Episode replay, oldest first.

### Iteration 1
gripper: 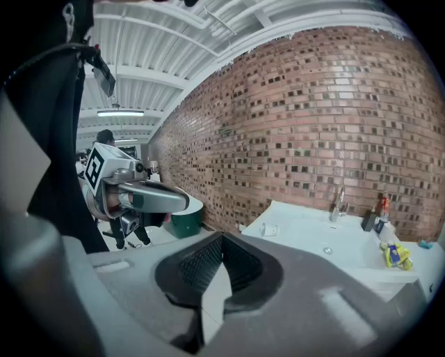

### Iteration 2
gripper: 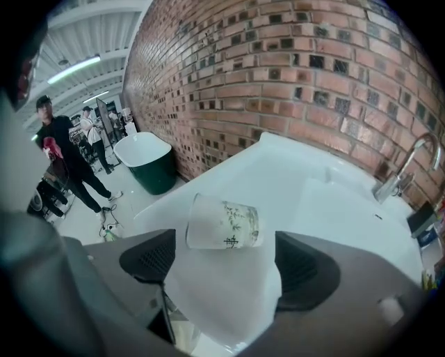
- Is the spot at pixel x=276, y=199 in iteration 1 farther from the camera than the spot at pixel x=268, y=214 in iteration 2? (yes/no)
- Yes
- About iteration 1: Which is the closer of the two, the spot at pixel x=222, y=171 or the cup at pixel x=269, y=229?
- The cup at pixel x=269, y=229
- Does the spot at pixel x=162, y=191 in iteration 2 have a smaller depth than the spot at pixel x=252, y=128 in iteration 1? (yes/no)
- No
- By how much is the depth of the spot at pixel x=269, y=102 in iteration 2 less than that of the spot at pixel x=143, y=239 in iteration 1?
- 750 mm
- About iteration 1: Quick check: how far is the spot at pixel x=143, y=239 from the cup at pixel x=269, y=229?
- 1510 mm
